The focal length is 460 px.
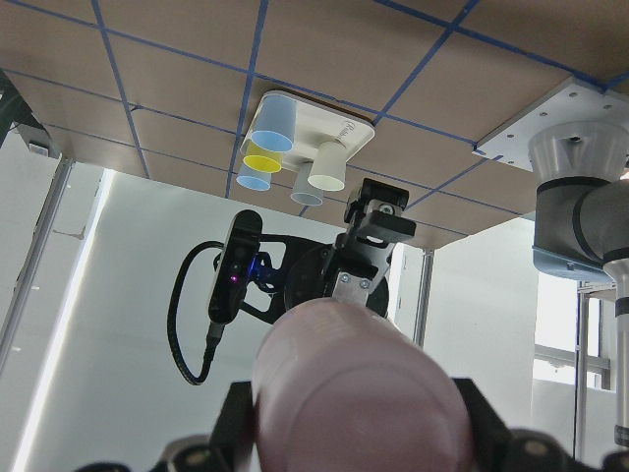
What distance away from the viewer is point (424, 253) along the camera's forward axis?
5.276ft

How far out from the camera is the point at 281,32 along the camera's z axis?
0.652m

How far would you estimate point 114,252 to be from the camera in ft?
7.562

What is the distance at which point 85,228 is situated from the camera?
228.7 centimetres

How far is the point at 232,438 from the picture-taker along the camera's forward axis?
0.387 feet

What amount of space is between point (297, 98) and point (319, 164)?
0.158 meters

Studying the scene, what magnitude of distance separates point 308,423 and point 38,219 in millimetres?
1363

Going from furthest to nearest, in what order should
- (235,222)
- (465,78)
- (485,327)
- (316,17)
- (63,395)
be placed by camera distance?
(485,327) > (63,395) > (465,78) > (316,17) > (235,222)

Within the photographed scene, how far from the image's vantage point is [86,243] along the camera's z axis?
2.285 m

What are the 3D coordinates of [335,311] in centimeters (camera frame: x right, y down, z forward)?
(0.7, 2.9, 17.4)

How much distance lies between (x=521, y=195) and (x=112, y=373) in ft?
6.602

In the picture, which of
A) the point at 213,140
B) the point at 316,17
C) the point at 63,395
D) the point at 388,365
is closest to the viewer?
the point at 388,365

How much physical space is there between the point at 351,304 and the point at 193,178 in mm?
1193

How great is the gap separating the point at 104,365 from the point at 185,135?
5.300ft

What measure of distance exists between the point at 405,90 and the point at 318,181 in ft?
0.896

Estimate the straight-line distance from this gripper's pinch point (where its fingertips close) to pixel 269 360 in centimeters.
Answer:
3.1

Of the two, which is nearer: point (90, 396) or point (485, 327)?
point (90, 396)

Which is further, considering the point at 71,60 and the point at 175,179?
the point at 175,179

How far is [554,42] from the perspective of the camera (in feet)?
1.894

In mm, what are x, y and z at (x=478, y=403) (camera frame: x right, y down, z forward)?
(47, 49, 133)

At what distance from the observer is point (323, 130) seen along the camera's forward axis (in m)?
0.898

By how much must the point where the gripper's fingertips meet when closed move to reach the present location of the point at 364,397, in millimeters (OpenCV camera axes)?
(2, -12, -30)

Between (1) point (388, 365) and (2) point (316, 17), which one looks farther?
(2) point (316, 17)

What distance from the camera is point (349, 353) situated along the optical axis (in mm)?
133

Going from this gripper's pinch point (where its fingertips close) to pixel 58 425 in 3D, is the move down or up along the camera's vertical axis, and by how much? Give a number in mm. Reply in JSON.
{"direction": "down", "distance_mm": 828}

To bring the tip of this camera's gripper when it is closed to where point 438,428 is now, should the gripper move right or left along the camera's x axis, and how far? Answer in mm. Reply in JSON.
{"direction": "right", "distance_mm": 22}

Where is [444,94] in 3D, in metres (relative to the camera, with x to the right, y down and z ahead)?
(0.203, -0.224, 0.724)
